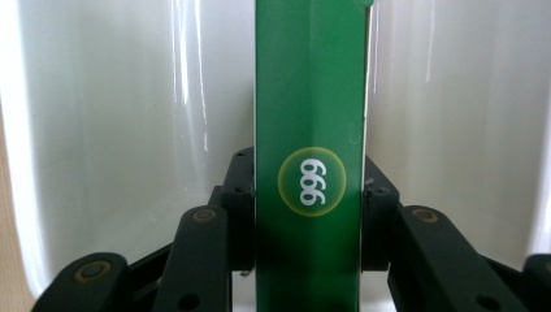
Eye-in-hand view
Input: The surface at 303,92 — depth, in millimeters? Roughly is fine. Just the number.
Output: 73
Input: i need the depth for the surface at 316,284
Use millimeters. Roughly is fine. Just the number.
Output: 78
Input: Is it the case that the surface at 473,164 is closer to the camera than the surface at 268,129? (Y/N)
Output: N
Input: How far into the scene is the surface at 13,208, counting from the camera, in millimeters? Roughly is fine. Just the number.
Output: 213
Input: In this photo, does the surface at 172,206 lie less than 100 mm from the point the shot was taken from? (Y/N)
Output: N
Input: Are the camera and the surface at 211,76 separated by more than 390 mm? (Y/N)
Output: N
